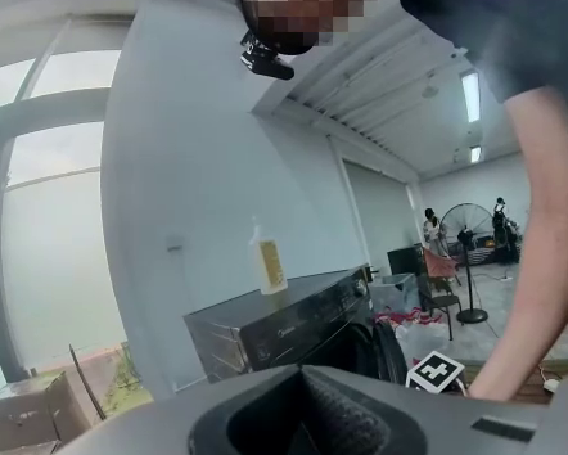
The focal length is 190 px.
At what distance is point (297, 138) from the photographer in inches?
89.75

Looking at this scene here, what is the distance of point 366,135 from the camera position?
3690mm

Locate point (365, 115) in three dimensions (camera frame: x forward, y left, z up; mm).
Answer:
(3062, -1345, 1983)

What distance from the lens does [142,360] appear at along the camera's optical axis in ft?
2.447

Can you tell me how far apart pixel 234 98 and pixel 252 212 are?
1.207 m

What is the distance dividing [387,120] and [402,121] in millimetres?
395

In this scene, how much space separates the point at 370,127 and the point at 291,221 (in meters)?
3.056

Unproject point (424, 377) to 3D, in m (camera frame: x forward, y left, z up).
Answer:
(0.193, -0.214, -0.217)

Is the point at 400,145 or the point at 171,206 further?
the point at 400,145

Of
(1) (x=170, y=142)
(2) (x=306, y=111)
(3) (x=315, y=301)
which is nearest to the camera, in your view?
(3) (x=315, y=301)

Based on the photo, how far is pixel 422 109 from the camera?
290.6 centimetres

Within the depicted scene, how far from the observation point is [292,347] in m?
0.423

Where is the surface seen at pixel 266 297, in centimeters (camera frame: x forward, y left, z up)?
(64.3, 6.3, -24.2)

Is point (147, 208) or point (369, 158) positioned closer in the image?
point (147, 208)

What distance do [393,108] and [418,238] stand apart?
110.26 inches

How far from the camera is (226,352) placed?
1.359ft

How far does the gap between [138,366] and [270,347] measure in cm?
91.4

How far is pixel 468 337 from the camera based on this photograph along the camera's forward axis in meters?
1.161

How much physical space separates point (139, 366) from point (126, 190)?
985 mm

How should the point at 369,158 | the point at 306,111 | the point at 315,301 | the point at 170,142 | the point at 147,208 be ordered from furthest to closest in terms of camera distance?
the point at 369,158
the point at 306,111
the point at 170,142
the point at 147,208
the point at 315,301

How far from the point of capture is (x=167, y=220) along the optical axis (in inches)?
43.85

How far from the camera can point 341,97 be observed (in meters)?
2.508
